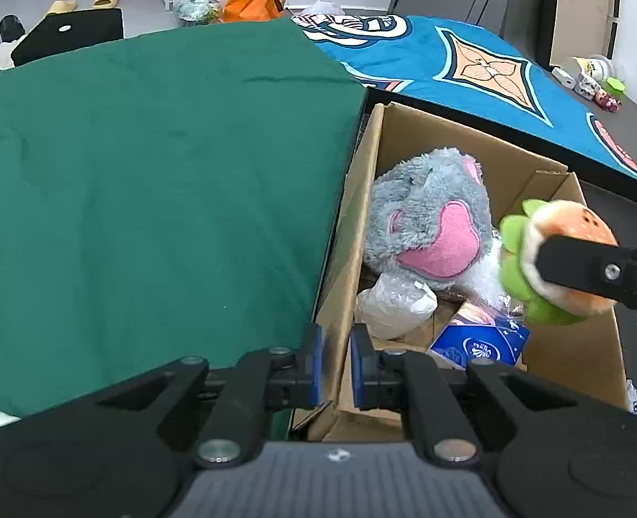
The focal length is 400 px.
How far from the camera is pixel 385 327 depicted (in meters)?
0.233

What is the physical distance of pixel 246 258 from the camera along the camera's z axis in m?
0.288

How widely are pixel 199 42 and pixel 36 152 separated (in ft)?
0.825

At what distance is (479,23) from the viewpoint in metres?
1.157

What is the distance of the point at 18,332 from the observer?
22.2cm

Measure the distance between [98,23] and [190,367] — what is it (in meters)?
1.176

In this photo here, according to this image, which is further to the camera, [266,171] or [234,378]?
[266,171]

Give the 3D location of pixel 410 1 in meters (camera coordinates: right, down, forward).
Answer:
(0.385, -1.089, 1.427)

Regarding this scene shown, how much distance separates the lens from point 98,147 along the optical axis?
1.072 ft

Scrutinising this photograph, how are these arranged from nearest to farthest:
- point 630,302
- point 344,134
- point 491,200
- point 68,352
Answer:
1. point 630,302
2. point 68,352
3. point 491,200
4. point 344,134

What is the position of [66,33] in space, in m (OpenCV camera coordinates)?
(-0.699, -0.596, 0.806)

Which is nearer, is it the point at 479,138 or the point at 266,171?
the point at 479,138

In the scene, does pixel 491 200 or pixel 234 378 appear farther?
pixel 491 200

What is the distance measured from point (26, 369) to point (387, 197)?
26.5cm

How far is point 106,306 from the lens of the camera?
9.78 inches

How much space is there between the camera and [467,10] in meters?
1.173

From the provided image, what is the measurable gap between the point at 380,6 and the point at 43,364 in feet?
5.952

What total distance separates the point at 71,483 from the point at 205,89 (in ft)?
1.370

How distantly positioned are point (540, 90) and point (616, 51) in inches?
23.16

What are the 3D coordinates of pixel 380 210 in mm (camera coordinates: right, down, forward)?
(37, -29, 236)

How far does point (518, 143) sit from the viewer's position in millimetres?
384

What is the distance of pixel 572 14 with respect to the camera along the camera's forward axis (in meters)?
0.644

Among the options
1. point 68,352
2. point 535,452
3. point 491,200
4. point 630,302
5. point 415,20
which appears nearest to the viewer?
point 535,452
